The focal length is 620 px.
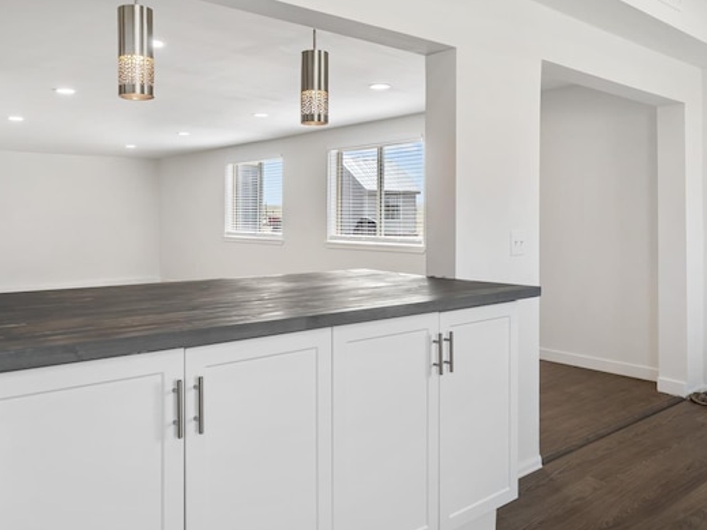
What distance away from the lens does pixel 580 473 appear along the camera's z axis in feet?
9.67

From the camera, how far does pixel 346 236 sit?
6.90 meters

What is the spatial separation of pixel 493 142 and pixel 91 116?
4710 mm

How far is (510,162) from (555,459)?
1.49 metres

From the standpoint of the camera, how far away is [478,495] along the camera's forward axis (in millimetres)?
2142

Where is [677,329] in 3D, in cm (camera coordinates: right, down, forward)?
(223, 44, 432)

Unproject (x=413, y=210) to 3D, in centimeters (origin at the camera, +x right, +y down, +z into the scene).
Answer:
(59, -54, 616)

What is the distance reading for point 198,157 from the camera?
943 centimetres

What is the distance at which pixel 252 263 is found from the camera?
8359 millimetres

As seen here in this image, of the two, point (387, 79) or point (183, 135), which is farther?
point (183, 135)

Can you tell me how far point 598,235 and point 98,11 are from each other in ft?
12.8

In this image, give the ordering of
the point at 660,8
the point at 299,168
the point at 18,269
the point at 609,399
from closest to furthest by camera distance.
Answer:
the point at 660,8 → the point at 609,399 → the point at 299,168 → the point at 18,269

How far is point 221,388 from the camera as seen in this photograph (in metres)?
1.47

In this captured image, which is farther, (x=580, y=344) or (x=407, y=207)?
(x=407, y=207)

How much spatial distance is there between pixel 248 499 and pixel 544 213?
14.4 ft

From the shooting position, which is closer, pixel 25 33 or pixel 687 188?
pixel 25 33

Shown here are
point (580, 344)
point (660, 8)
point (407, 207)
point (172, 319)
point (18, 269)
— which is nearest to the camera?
point (172, 319)

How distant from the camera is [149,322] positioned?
1.49 m

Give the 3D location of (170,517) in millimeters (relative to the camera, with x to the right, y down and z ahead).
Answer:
(-420, 579, 1402)

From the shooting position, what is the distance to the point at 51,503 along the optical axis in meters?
1.24

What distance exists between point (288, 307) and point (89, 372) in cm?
62

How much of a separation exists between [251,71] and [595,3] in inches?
88.9

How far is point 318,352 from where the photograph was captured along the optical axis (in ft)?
5.47
